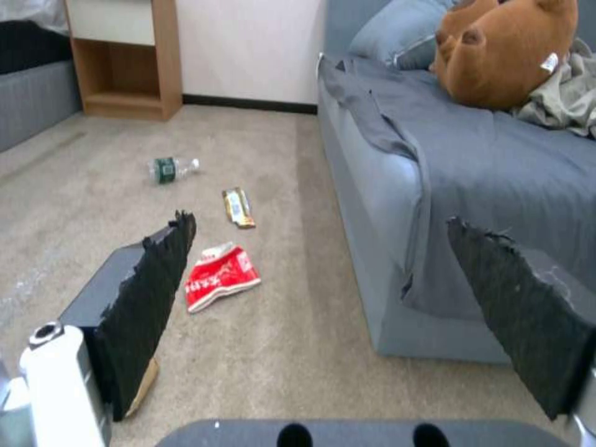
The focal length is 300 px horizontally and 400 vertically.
Seen from the camera, the snack packet near (221,276) lies at a depth of sixty-eight centimetres.
The distance between the lens and point (360,234) is sixty-seven centimetres.
The distance separating the snack packet near (221,276) and point (76,28) is roughly one hundred thirty-two centimetres.
Between point (76,28) and point (552,115), the more distant from the lens is point (76,28).
